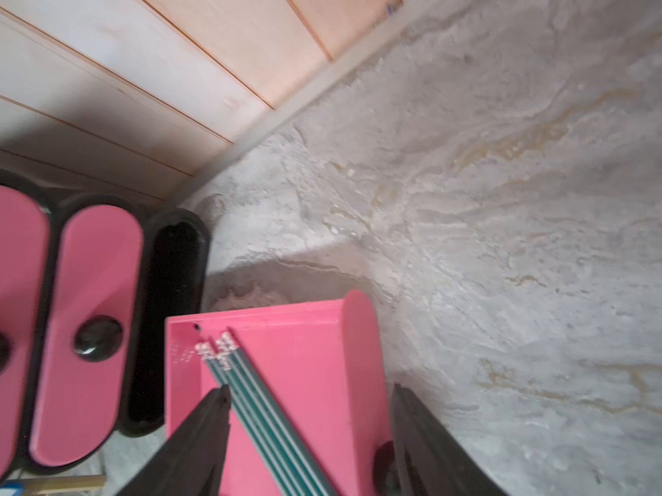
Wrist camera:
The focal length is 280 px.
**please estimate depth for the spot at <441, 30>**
184 millimeters

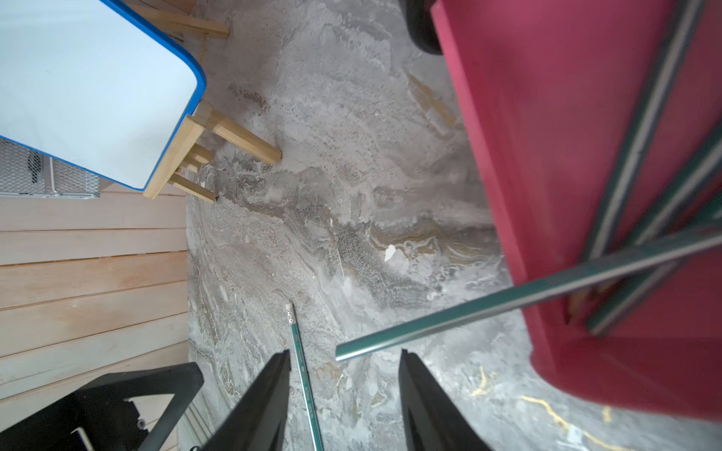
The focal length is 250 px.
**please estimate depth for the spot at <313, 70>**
235 millimeters

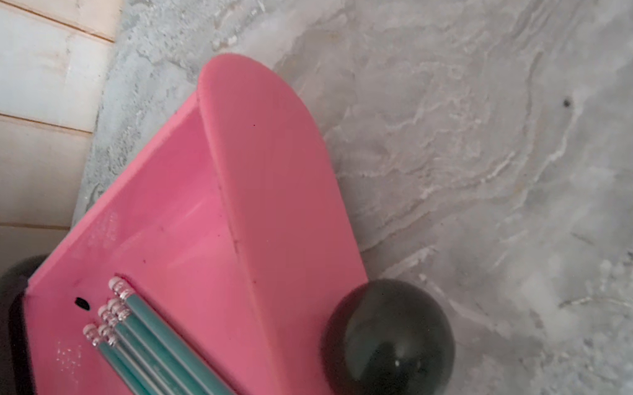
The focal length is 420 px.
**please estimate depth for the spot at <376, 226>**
144 millimeters

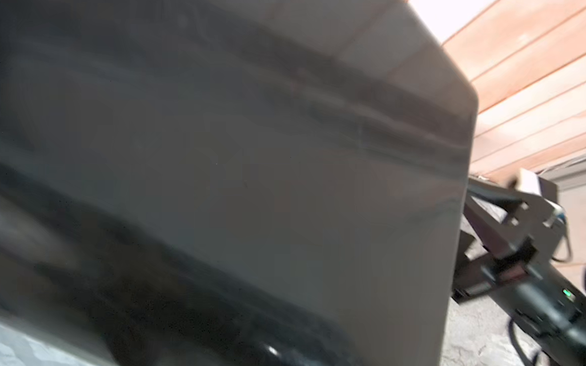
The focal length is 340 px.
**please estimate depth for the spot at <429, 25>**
306 millimeters

